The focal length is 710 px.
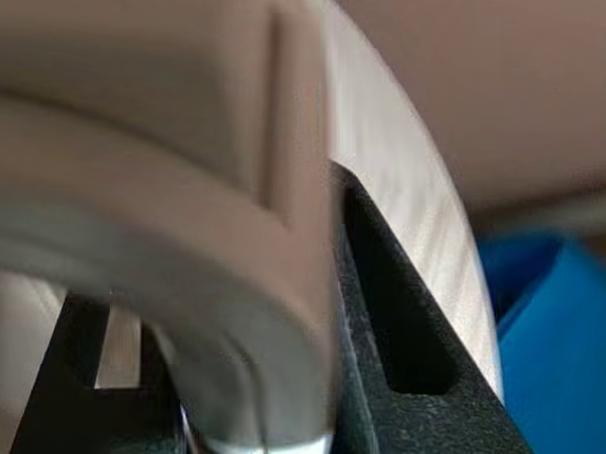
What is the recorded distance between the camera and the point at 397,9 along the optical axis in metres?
0.549

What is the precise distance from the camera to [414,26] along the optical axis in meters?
0.567

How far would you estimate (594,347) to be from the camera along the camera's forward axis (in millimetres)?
749

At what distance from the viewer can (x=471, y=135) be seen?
0.715m

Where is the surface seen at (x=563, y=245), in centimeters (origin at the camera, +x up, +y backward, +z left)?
(-1.6, -70.3, -23.7)

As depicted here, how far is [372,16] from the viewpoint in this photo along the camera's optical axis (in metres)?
0.563

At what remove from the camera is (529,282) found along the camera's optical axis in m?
0.712

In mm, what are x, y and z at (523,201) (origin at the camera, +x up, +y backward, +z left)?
(30, -839, -241)

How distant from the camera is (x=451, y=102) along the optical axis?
66.4 centimetres

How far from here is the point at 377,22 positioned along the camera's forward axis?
1.864 ft

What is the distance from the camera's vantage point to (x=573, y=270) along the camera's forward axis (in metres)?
0.711
